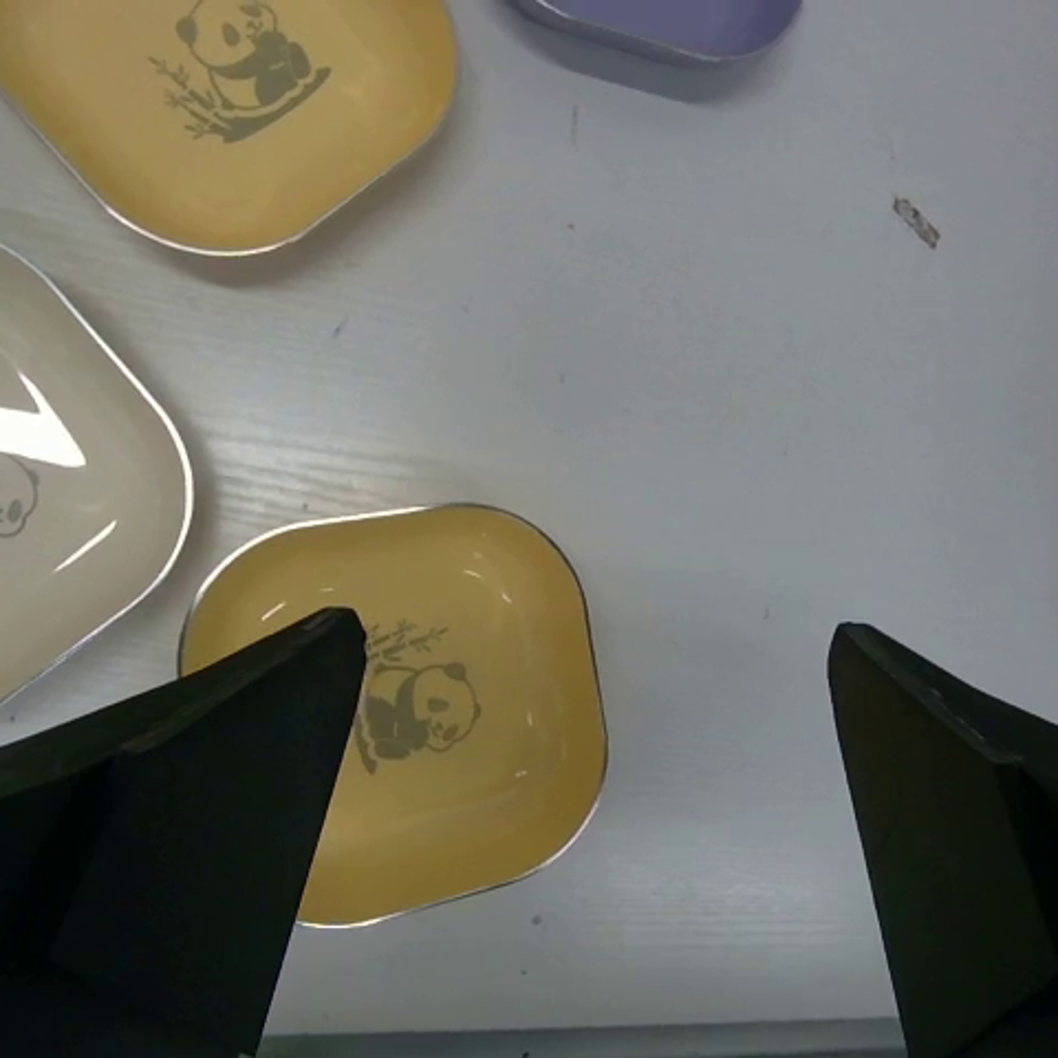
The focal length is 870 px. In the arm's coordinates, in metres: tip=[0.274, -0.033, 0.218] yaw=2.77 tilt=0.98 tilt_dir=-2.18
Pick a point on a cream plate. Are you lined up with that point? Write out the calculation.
Cream plate: at (56, 468)
Where the gripper would land, going straight down: (438, 602)
Error right in the picture ≈ -0.134 m
Error up in the picture ≈ 0.047 m
Picture right, in the arm's axes = (cos(yaw), sin(yaw)) = (cos(2.77), sin(2.77)) = (-0.932, 0.363)
Picture up, in the arm's axes = (-sin(yaw), cos(yaw)) = (-0.363, -0.932)
Move = error right × picture right + error up × picture up = -0.134 × (-0.932, 0.363) + 0.047 × (-0.363, -0.932) = (0.108, -0.092) m
New position = tip + move = (0.274, -0.033) + (0.108, -0.092) = (0.382, -0.125) m
Distance to move = √(0.108² + (-0.092)²) = 0.142 m
Lined up (within 0.02 m)? 0.142 ≥ 0.02, so no
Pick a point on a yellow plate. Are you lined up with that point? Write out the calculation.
Yellow plate: at (477, 750)
Where the gripper would land, going straight down: (438, 602)
Error right in the picture ≈ 0.017 m
Error up in the picture ≈ -0.059 m
Picture right, in the arm's axes = (cos(yaw), sin(yaw)) = (cos(2.77), sin(2.77)) = (-0.932, 0.363)
Picture up, in the arm's axes = (-sin(yaw), cos(yaw)) = (-0.363, -0.932)
Move = error right × picture right + error up × picture up = 0.017 × (-0.932, 0.363) + (-0.059) × (-0.363, -0.932) = (0.006, 0.061) m
New position = tip + move = (0.274, -0.033) + (0.006, 0.061) = (0.280, 0.028) m
Distance to move = √(0.006² + 0.061²) = 0.061 m
Lined up (within 0.02 m)? 0.061 ≥ 0.02, so no
